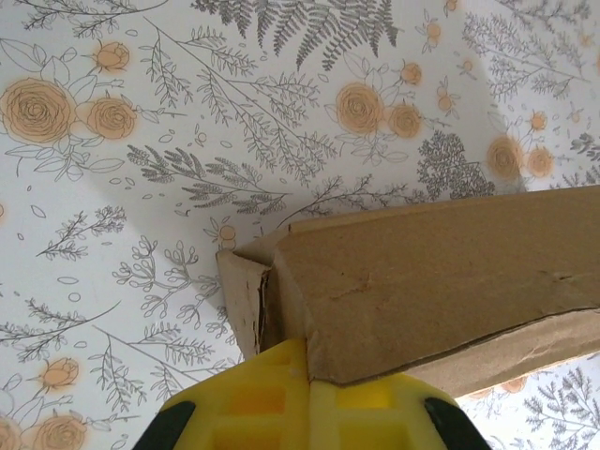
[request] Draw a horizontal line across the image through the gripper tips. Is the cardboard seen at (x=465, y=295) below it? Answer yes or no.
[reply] no
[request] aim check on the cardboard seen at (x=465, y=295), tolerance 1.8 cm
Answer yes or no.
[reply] no
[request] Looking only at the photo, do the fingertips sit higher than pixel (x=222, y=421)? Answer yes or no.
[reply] yes
